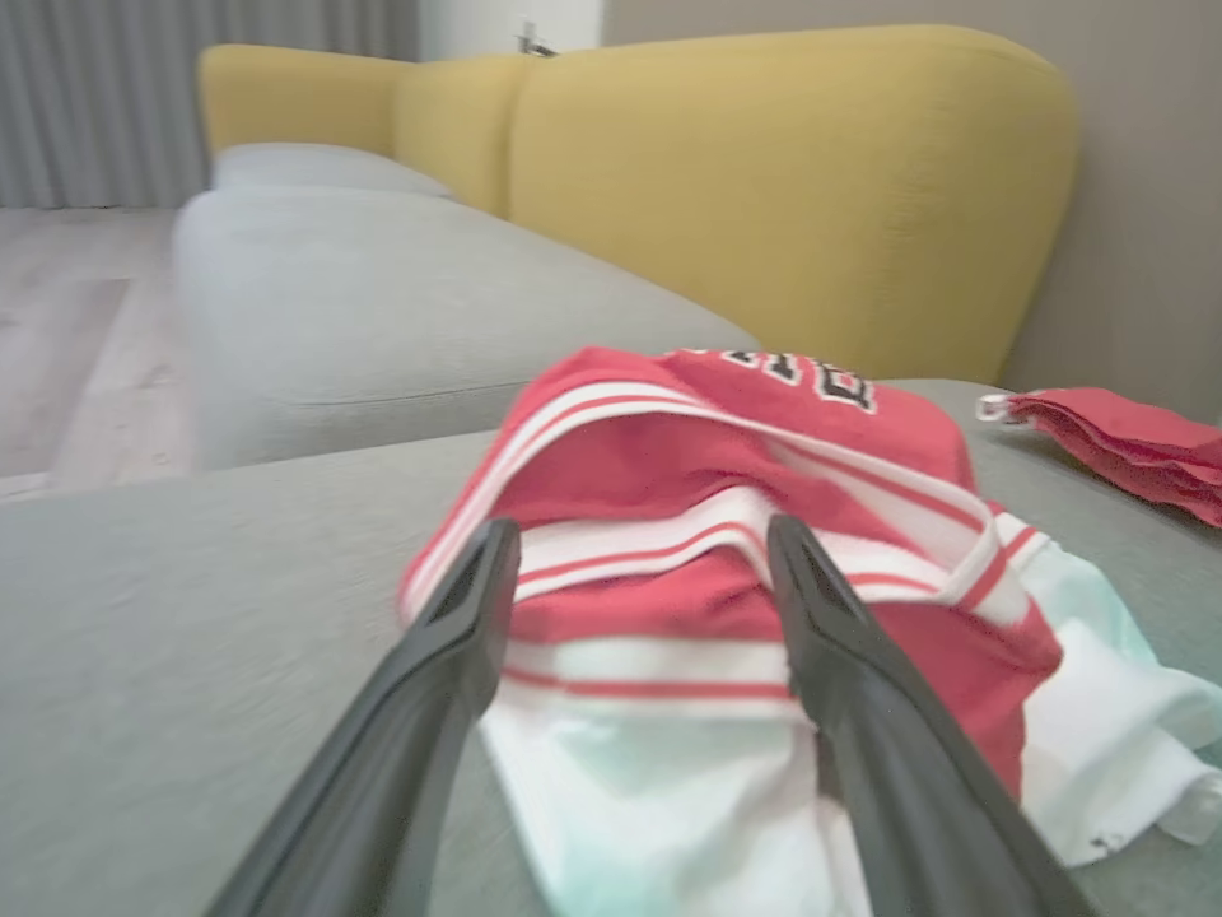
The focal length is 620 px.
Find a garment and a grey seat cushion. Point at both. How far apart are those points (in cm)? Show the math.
Garment: pixel (1202, 469), depth ≈ 32.2 cm
Grey seat cushion: pixel (387, 307), depth ≈ 57.4 cm
Offset across the image ≈ 55.5 cm
Depth offset = 57.4 − 32.2 = 25.2 cm
Distance = √(offset across the image² + depth offset²) = √(55.5² + 25.2²) = 61.0 cm
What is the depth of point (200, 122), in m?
2.66
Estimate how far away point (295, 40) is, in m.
2.70
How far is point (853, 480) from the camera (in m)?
0.16
